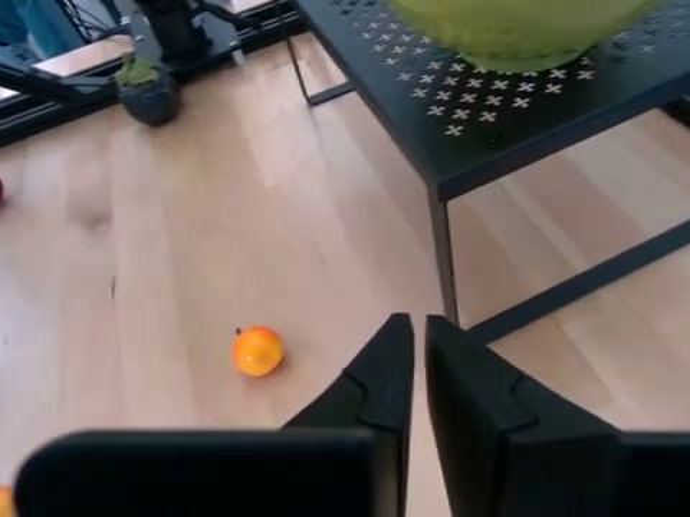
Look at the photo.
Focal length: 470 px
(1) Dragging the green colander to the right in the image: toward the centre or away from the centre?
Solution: away from the centre
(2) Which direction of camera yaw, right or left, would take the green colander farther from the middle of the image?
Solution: left
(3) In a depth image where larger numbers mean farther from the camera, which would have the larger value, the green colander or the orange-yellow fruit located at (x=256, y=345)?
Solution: the orange-yellow fruit
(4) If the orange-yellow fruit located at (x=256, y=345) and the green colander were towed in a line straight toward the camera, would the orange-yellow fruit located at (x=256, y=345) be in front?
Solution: no
